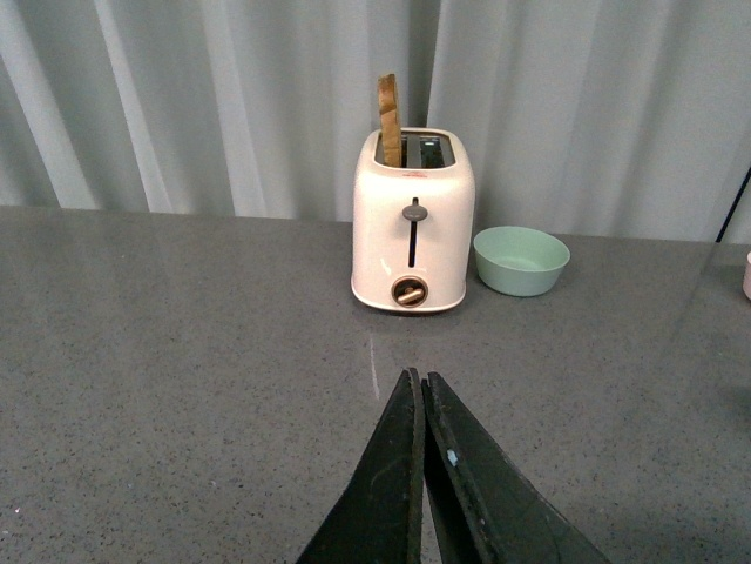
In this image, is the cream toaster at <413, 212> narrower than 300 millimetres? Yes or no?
Yes.
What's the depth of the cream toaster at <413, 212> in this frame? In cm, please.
Approx. 44.2 centimetres.
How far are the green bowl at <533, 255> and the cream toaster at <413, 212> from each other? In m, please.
Approx. 0.274 metres.
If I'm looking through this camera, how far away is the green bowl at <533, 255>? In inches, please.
Approx. 25.4 inches.
